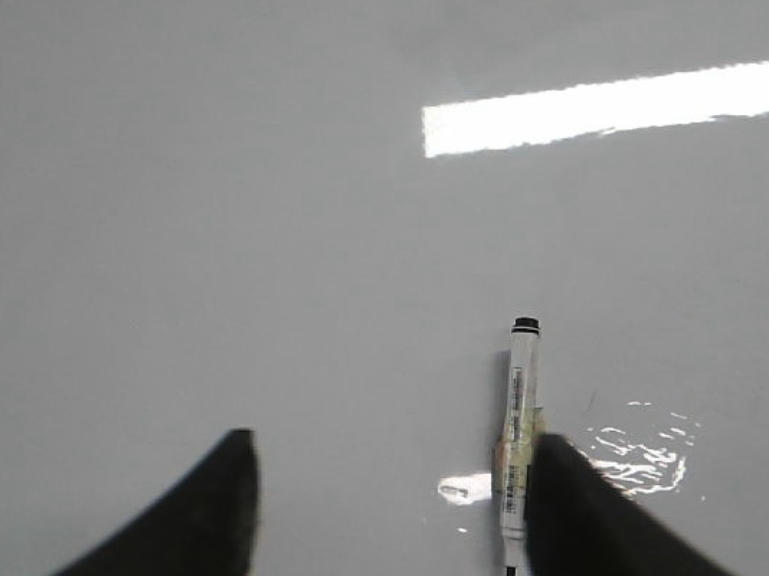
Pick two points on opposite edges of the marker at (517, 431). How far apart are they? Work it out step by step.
True size ≈ 13.4 cm
Edge pixels: (505, 572), (528, 319)
Size in pixels = √((528 − 505)² + (572 − 319)²) = 254 px
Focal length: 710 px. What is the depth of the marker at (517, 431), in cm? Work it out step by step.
Distance from the camera = focal length × true size / size in pixels = 710 × 13.4 / 254 = 37.5 cm
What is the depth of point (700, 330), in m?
0.423
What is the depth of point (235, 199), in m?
0.445
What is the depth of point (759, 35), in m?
0.476
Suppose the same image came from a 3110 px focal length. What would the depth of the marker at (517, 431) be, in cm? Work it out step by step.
Distance from the camera = focal length × true size / size in pixels = 3110 × 13.4 / 254 = 164.1 cm
